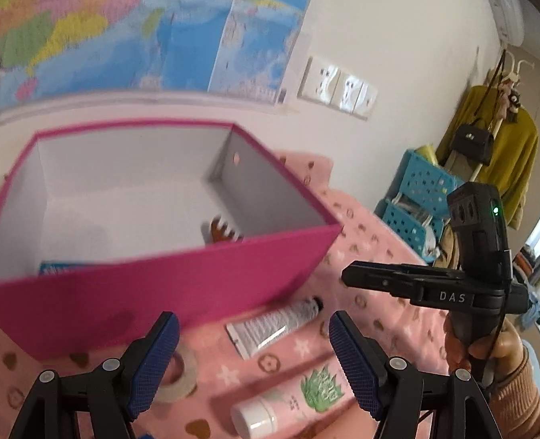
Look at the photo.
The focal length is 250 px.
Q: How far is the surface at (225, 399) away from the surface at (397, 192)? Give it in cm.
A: 99.3 cm.
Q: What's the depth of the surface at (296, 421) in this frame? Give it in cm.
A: 13.7 cm.
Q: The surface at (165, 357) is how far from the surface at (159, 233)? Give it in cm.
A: 21.4 cm.
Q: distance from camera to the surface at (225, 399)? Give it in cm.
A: 15.6 cm.
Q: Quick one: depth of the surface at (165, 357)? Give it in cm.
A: 8.3 cm.
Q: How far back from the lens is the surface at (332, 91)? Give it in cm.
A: 45.6 cm.
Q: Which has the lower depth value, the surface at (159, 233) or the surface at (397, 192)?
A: The surface at (159, 233).
